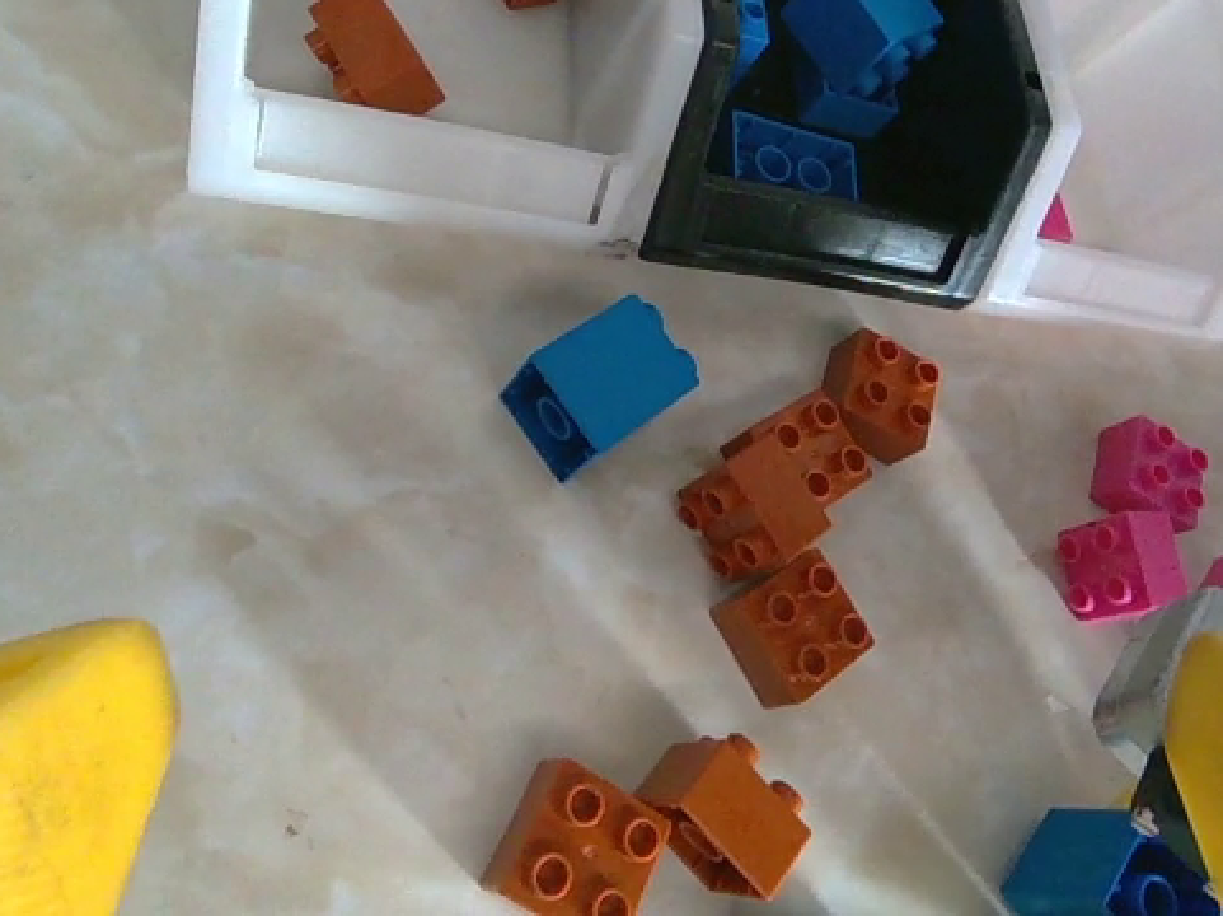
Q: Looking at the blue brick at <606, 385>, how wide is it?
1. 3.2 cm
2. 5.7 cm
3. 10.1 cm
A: 1.
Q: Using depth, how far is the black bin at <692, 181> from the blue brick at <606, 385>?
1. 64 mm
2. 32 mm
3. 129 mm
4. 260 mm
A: 1.
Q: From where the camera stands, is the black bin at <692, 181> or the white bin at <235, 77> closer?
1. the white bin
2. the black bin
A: 1.
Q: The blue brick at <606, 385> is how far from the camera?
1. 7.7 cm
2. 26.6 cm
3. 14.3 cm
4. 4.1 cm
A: 2.
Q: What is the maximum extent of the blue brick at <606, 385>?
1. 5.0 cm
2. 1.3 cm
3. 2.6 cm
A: 1.
